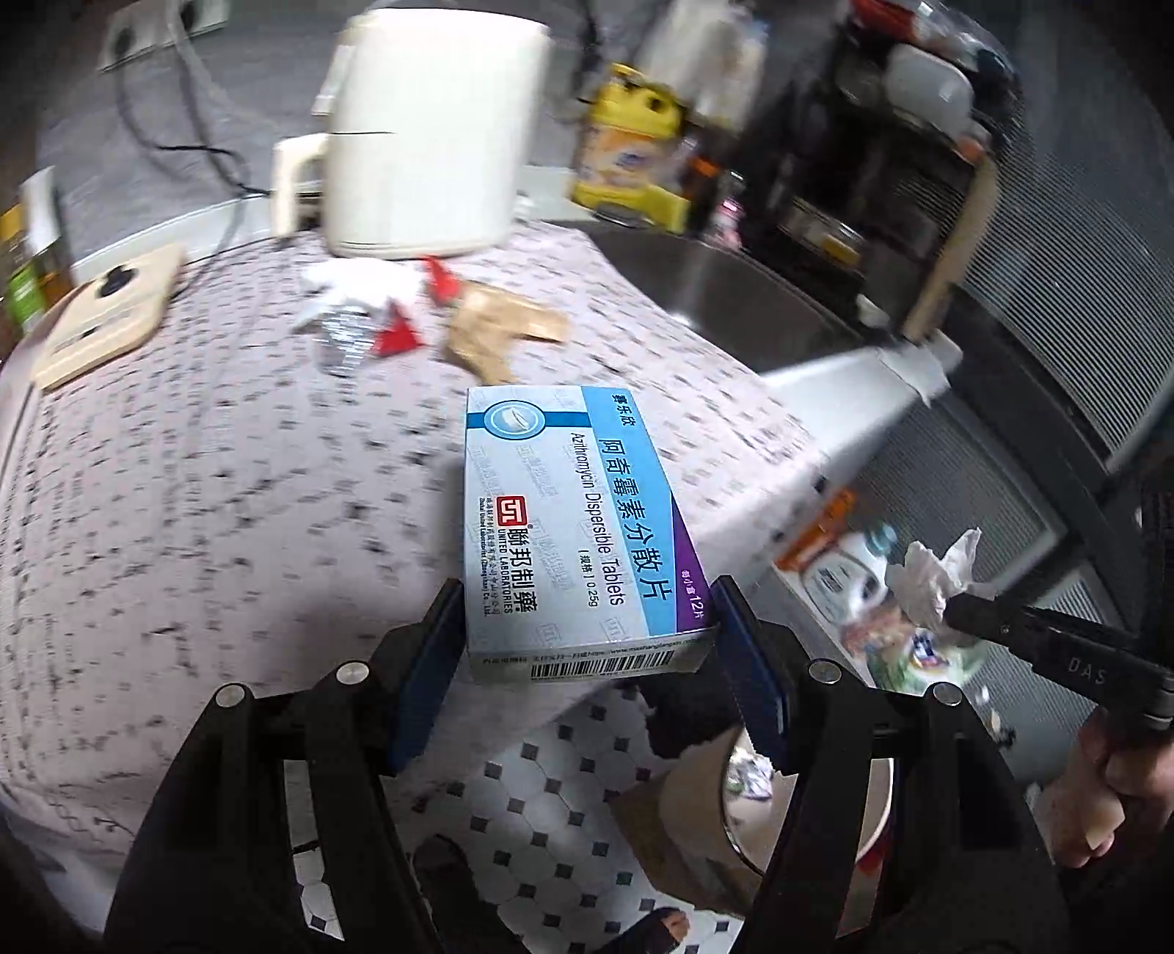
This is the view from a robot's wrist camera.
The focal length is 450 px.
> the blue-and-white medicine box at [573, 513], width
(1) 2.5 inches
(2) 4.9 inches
(1)
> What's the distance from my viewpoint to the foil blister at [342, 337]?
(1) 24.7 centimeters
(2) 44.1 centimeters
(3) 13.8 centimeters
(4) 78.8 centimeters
(1)
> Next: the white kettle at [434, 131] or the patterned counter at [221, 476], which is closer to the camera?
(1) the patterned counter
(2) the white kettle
(1)
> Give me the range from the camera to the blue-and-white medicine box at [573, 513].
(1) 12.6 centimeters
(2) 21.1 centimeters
(1)
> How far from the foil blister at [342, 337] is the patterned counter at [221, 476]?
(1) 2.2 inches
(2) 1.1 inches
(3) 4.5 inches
(3)
